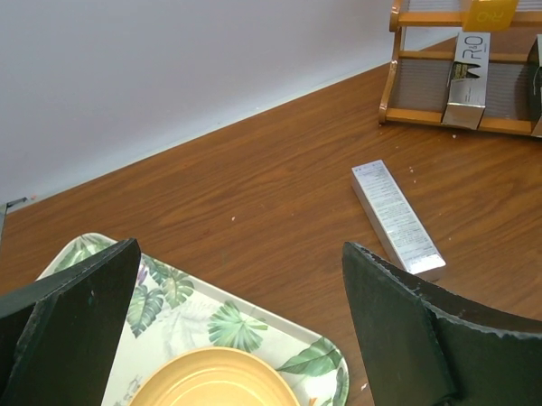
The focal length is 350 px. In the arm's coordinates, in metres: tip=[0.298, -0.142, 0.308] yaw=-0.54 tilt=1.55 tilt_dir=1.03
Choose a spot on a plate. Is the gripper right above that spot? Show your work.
Plate: pixel (219, 376)
Spot straight below the gripper: (310, 390)
Error right in the picture ~ -0.094 m
Error up in the picture ~ 0.016 m
Picture right, in the arm's axes = (cos(yaw), sin(yaw)) = (cos(-0.54), sin(-0.54)) = (0.858, -0.514)
Picture up, in the arm's axes = (-sin(yaw), cos(yaw)) = (0.514, 0.858)
Move = error right * picture right + error up * picture up = -0.094 * (0.858, -0.514) + 0.016 * (0.514, 0.858) = (-0.072, 0.062) m
Target = tip + move = (0.298, -0.142) + (-0.072, 0.062) = (0.226, -0.080) m
Distance to move = sqrt((-0.072)**2 + 0.062**2) = 0.095 m
Lined up (within 0.02 m)? 0.095 >= 0.02, so no
